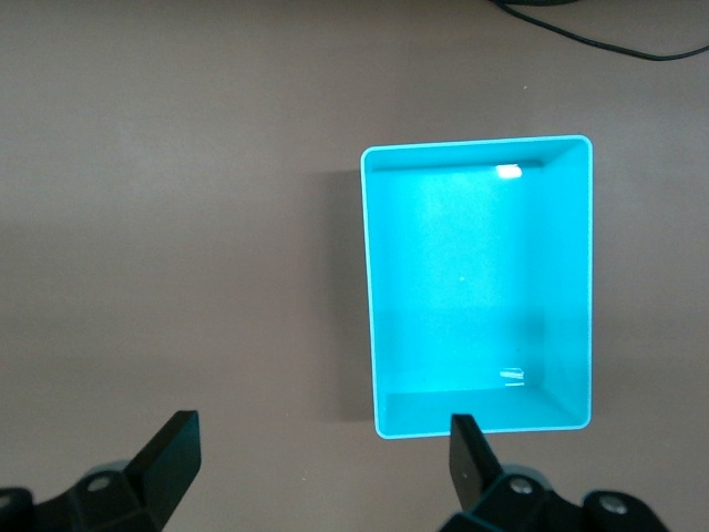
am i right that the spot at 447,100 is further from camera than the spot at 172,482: Yes
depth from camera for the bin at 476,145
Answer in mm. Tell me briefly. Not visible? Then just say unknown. Looks like 427 millimetres.
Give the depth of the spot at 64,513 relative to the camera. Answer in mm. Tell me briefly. Maybe 100 millimetres.
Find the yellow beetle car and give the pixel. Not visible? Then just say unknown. unknown
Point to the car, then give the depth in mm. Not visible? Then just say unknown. unknown
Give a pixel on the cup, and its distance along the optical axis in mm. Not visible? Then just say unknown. unknown
